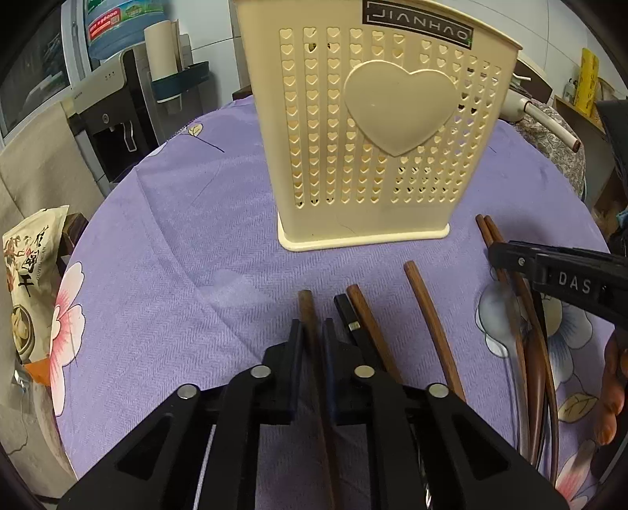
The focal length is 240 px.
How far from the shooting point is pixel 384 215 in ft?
0.479

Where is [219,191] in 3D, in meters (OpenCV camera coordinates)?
(-0.088, -0.067, 0.205)

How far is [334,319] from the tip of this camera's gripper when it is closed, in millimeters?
13

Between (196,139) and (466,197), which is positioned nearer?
(466,197)

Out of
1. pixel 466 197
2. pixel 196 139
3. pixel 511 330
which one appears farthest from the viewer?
pixel 196 139

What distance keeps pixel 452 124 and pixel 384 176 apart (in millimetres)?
49

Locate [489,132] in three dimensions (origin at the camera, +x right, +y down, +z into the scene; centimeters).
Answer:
(10.0, -7.5, 9.4)

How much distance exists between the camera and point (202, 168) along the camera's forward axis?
0.233m

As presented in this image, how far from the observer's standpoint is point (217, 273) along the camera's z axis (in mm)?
151

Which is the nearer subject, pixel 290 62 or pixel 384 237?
pixel 290 62

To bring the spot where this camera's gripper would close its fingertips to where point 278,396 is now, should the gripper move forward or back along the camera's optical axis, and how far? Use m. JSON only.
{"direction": "back", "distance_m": 0.061}

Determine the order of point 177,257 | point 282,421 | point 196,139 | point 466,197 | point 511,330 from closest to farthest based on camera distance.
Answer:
point 282,421 < point 511,330 < point 177,257 < point 466,197 < point 196,139

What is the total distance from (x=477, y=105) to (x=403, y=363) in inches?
5.61

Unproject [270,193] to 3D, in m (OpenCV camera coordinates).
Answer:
(-0.037, -0.060, 0.198)

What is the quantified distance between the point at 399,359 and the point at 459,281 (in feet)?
0.234

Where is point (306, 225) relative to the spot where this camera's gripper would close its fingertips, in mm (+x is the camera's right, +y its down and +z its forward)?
(-4, -59, 17)

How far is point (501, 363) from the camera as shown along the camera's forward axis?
10.5 centimetres

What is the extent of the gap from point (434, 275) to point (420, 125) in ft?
0.313

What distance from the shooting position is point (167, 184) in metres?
0.220

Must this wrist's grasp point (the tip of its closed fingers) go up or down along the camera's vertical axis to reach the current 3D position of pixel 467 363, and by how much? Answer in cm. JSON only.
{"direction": "down", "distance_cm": 2.3}

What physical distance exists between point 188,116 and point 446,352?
82.9 cm

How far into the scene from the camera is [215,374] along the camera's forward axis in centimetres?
11.3

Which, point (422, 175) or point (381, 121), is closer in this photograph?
point (381, 121)

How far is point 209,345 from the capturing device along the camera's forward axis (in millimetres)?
123

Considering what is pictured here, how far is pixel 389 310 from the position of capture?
0.134 metres

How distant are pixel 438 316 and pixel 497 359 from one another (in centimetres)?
5.1

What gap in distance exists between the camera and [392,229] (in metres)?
0.157
